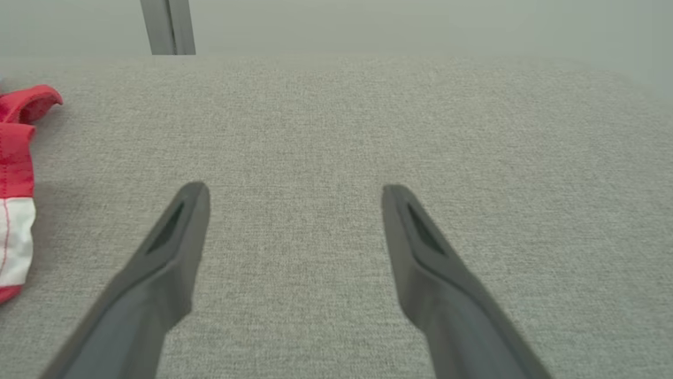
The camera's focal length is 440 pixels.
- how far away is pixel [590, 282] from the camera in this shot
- approx. 22.5 cm
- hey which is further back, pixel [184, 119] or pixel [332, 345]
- pixel [184, 119]
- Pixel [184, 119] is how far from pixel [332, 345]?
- approx. 19.3 cm
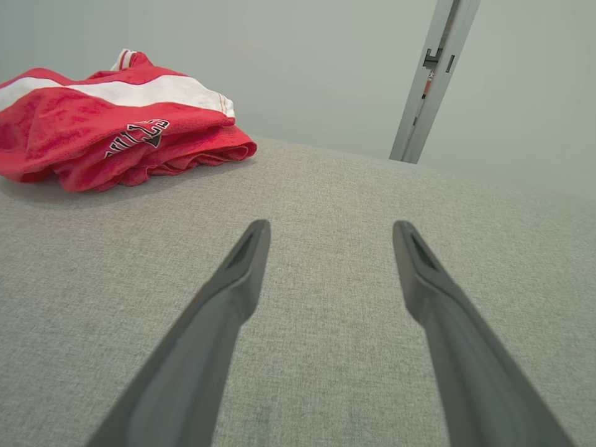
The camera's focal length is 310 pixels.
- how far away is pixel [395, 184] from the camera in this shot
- approx. 36.7 cm
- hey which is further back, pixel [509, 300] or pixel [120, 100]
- pixel [120, 100]
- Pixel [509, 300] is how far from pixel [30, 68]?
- approx. 99.3 cm
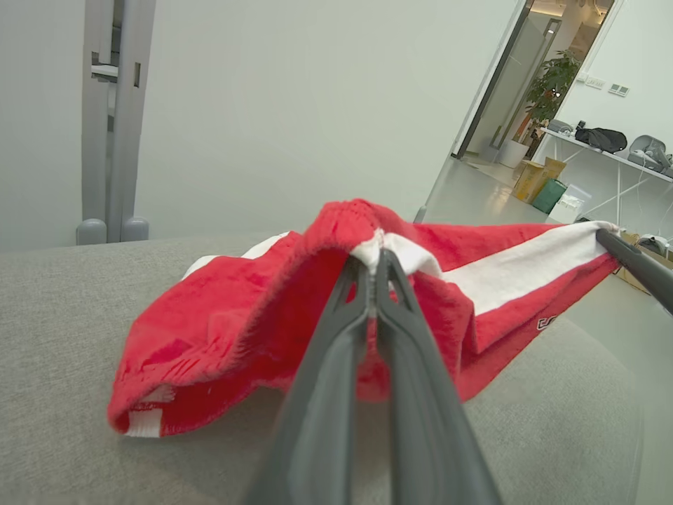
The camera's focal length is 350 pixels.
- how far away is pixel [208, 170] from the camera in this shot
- approx. 67.3 cm
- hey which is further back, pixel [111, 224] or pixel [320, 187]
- pixel [320, 187]
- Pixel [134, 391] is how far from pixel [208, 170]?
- approx. 55.5 cm
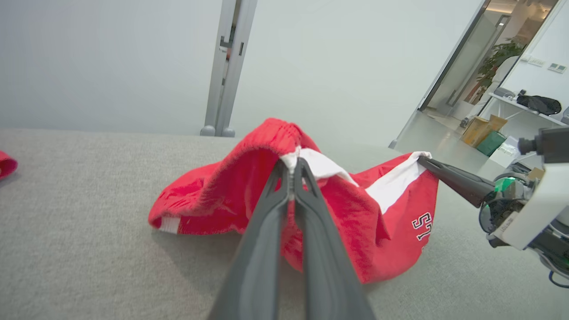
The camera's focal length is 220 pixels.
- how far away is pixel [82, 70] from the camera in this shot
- approx. 46.2 cm
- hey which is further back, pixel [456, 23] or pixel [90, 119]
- pixel [456, 23]
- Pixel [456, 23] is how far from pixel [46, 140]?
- approx. 131.8 cm
